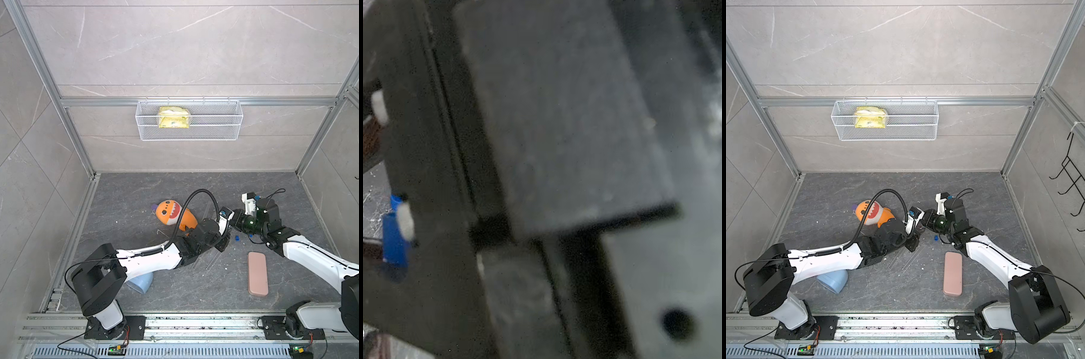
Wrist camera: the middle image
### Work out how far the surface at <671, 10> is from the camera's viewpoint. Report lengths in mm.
57

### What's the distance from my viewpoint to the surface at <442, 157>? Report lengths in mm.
64

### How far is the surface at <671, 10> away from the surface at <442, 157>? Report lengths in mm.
39

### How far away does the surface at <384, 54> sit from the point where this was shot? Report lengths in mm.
65

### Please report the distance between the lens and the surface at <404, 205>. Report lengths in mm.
68

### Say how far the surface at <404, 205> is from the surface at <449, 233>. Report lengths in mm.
11

